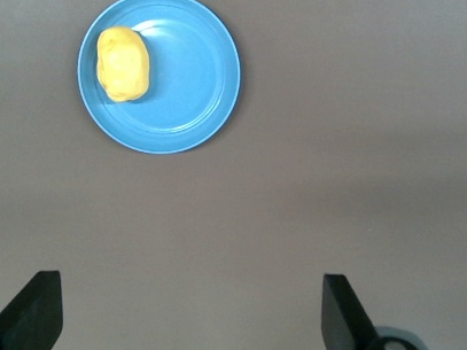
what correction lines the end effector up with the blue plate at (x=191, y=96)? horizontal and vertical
That's 29 millimetres left and 44 millimetres up.
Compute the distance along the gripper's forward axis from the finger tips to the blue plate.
407 millimetres in the pointing direction.
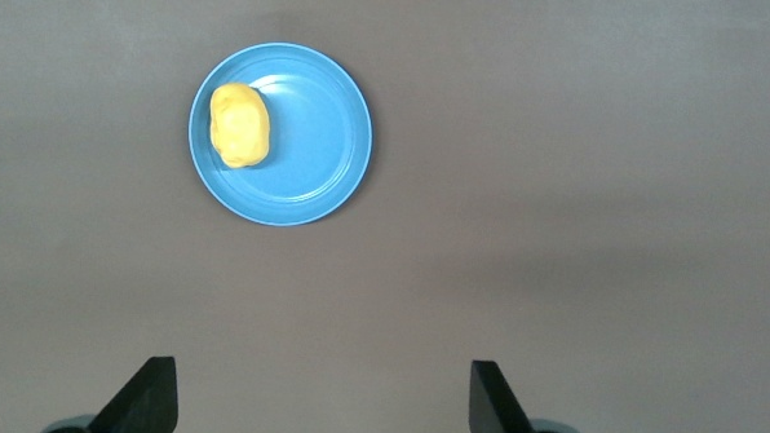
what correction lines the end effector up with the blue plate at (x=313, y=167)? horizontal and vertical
That's 39 millimetres left and 36 millimetres up.
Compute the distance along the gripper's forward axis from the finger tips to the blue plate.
407 millimetres in the pointing direction.
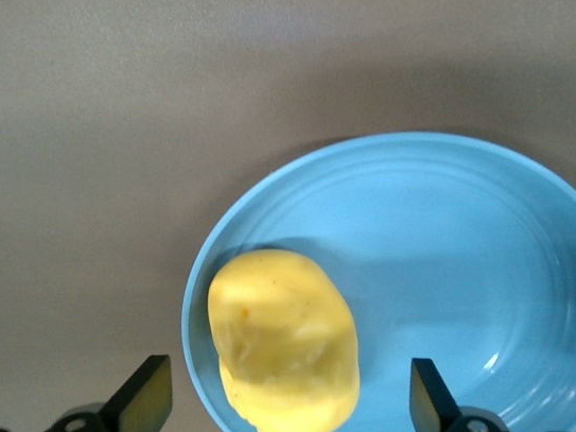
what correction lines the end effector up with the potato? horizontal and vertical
That's 5 millimetres left and 23 millimetres up.
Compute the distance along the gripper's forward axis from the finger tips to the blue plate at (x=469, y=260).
29 millimetres in the pointing direction.
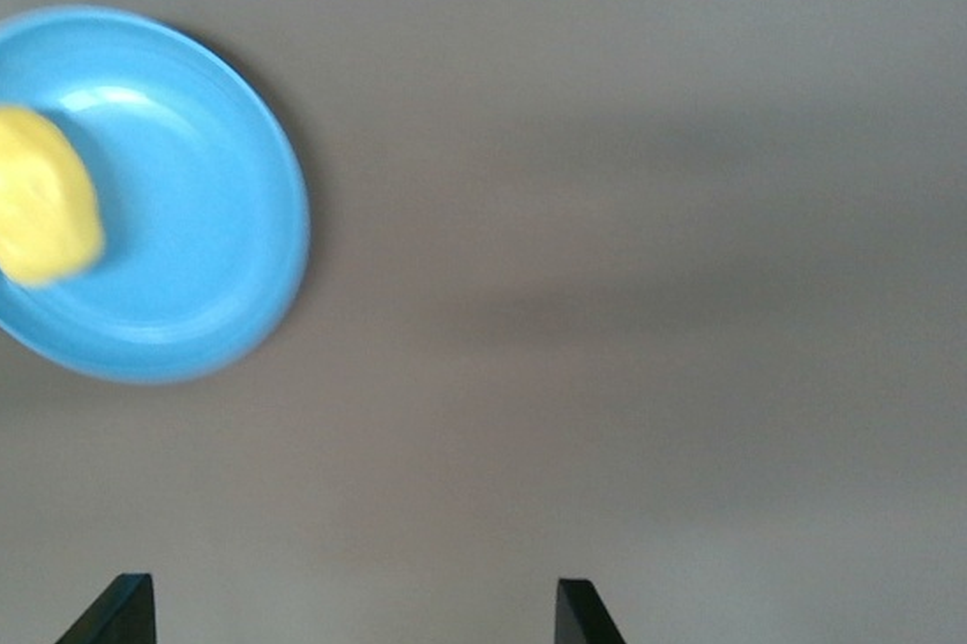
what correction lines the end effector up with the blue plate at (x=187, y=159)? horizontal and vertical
That's 107 millimetres left and 135 millimetres up.
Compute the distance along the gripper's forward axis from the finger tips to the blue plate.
226 millimetres in the pointing direction.
